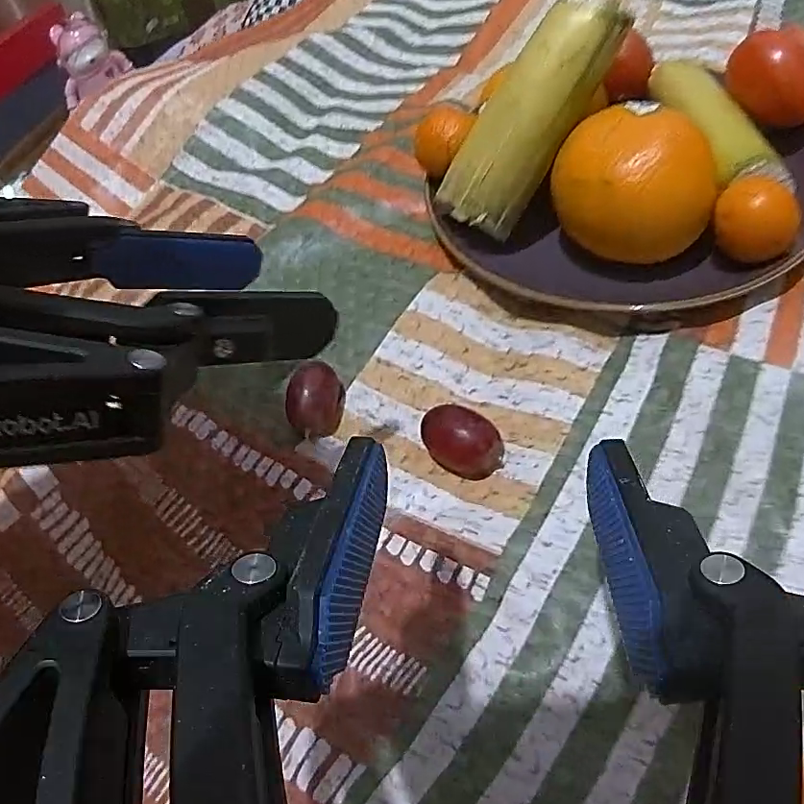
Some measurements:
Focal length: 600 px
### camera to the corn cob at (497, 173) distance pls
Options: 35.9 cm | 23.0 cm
23.0 cm

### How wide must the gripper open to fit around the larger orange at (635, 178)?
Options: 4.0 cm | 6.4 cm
6.4 cm

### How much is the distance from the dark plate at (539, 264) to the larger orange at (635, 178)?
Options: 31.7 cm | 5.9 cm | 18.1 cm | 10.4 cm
5.9 cm

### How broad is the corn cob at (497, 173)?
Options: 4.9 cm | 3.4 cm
3.4 cm

